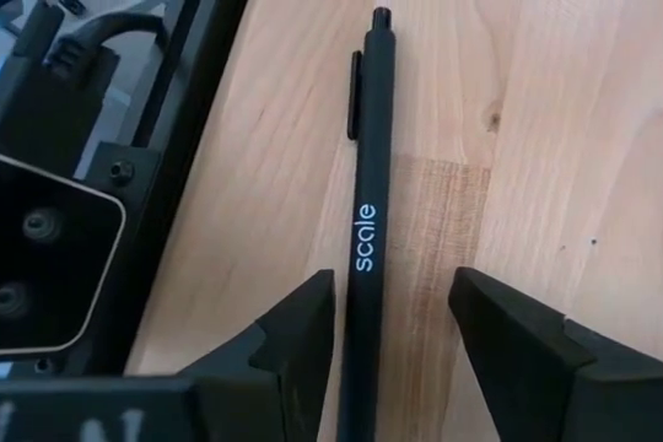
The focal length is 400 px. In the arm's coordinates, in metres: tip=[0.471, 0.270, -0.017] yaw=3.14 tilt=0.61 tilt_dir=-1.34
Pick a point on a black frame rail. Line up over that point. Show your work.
Black frame rail: at (184, 85)
Spot straight below the gripper: (404, 287)
Offset right in the picture ≈ -0.061 m
Offset up in the picture ≈ 0.058 m
Picture right, in the arm's axes = (cos(yaw), sin(yaw)) = (cos(3.14), sin(3.14)) = (-1.000, 0.002)
Picture up, in the arm's axes = (-sin(yaw), cos(yaw)) = (-0.002, -1.000)
Move = offset right × picture right + offset up × picture up = -0.061 × (-1.000, 0.002) + 0.058 × (-0.002, -1.000) = (0.061, -0.058) m
Goal = tip + move = (0.471, 0.270) + (0.061, -0.058) = (0.532, 0.212) m
Length of the move = √(0.061² + (-0.058)²) = 0.084 m
Lined up before the move (within 0.02 m)? 0.084 ≥ 0.02, so no
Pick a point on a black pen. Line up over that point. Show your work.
Black pen: at (367, 184)
Spot straight below the gripper: (404, 287)
Offset right in the picture ≈ -0.007 m
Offset up in the picture ≈ 0.025 m
Picture right, in the arm's axes = (cos(yaw), sin(yaw)) = (cos(3.14), sin(3.14)) = (-1.000, 0.002)
Picture up, in the arm's axes = (-sin(yaw), cos(yaw)) = (-0.002, -1.000)
Move = offset right × picture right + offset up × picture up = -0.007 × (-1.000, 0.002) + 0.025 × (-0.002, -1.000) = (0.007, -0.025) m
Goal = tip + move = (0.471, 0.270) + (0.007, -0.025) = (0.478, 0.245) m
Length of the move = √(0.007² + (-0.025)²) = 0.026 m
Lined up before the move (within 0.02 m)? 0.026 ≥ 0.02, so no
